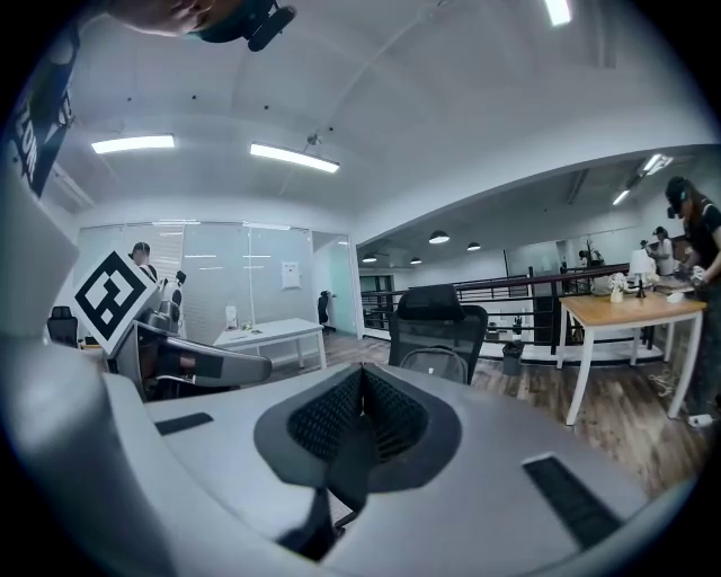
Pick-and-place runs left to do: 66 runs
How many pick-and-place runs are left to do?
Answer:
There are 66 runs left to do.
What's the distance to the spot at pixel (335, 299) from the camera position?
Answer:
From where the picture was taken, the spot at pixel (335, 299) is about 14.3 feet away.
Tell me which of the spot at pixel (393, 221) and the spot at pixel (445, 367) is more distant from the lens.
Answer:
Checking the spot at pixel (393, 221) against the spot at pixel (445, 367), the farther from the camera turns out to be the spot at pixel (393, 221).
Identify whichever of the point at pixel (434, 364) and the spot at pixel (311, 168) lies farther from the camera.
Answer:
Of the point at pixel (434, 364) and the spot at pixel (311, 168), the more remote from the camera is the spot at pixel (311, 168).
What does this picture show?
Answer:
A fisheye view from a gripper shows a bright office-like room with desks, a black office chair, glass partitions and a few people working.
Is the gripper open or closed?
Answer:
The gripper is closed.
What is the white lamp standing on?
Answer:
The white lamp is on the wooden-topped table with white legs.
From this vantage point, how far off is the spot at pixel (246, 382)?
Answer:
The estimated depth of the spot at pixel (246, 382) from the camera is 0.4 feet.
